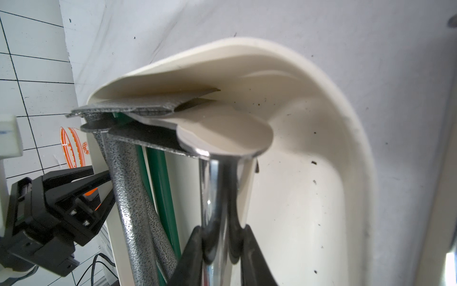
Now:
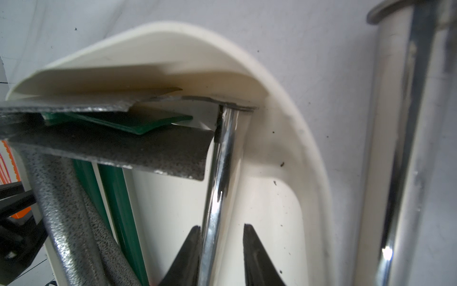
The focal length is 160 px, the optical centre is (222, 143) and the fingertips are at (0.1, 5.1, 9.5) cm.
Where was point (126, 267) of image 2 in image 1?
[168, 246]
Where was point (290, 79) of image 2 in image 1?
[347, 83]
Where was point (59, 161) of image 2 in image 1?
[129, 151]
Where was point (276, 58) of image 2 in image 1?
[332, 62]
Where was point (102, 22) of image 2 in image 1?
[159, 31]
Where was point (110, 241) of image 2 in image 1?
[157, 221]
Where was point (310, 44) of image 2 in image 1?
[372, 48]
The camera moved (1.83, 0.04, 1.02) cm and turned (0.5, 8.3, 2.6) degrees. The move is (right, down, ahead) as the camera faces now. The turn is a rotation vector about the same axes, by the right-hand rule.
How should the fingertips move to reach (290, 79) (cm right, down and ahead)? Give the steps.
Match in image 1: (347, 83)
Lens distortion: small
Without the rotation = (347, 83) rotated by (-0.5, -8.3, -2.6) degrees = (311, 85)
Shift in x = 311 - 290 = 21 px
Pixels from centre = 311 - 222 = 89 px
Depth = (focal length * move right - pixels from centre * move ahead) / shift = (160 * 1.83 - 89 * 1.02) / 21 = (292.8 - 90.78) / 21 = 202.02 / 21 = 9.6 cm
Right of the camera ~ 4.1 cm
Down from the camera ~ -3.6 cm
Offset = (right, down, depth) - fingertips = (4.1, -3.6, 9.6) - (0.1, 5.1, 9.5) = (4.0, -8.7, 0.1) cm
If I closed now, would that point be between the fingertips? no
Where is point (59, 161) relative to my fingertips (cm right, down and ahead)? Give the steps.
Match in image 1: (129, 151)
Lens distortion: small
Without the rotation = (129, 151) rotated by (-0.5, -8.3, -2.6) degrees = (95, 159)
Shift in x = 95 - 59 = 36 px
Pixels from centre = 95 - 222 = -127 px
Depth = (focal length * move right - pixels from centre * move ahead) / shift = (160 * 1.83 - (-127) * 1.02) / 36 = (292.8 - (-129.54)) / 36 = 422.34 / 36 = 11.7 cm
Right of the camera = (x - centre x) * depth / focal length = (59 - 222) * 11.7 / 160 = -11.9 cm
Down from the camera = (y - centre y) * depth / focal length = (161 - 143) * 11.7 / 160 = 1.3 cm
Offset = (right, down, depth) - fingertips = (-11.9, 1.3, 11.7) - (0.1, 5.1, 9.5) = (-12.0, -3.8, 2.2) cm
If I closed now, would that point be between the fingertips? no
